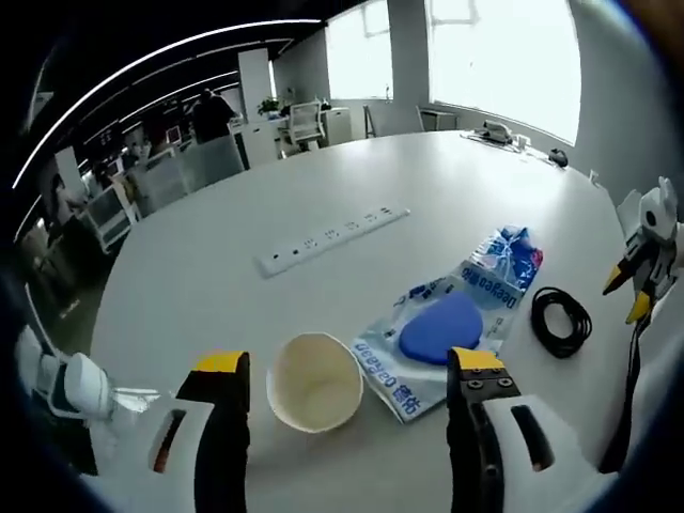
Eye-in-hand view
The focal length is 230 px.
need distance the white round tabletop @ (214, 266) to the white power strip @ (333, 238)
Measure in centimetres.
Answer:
About 22.0 cm, straight-line.
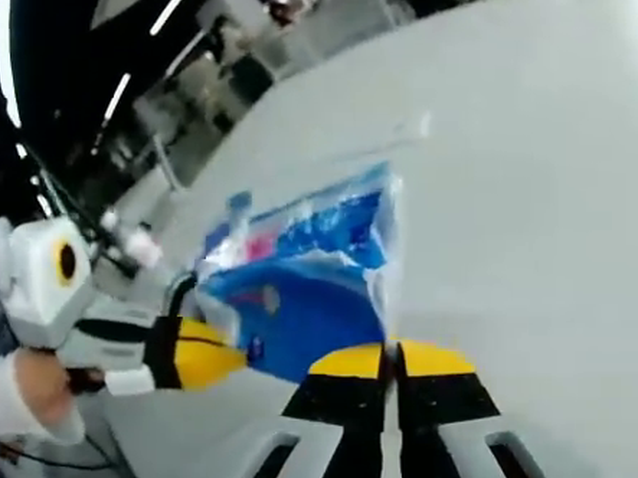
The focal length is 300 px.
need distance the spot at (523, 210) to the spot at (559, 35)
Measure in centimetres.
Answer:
About 36.8 cm, straight-line.
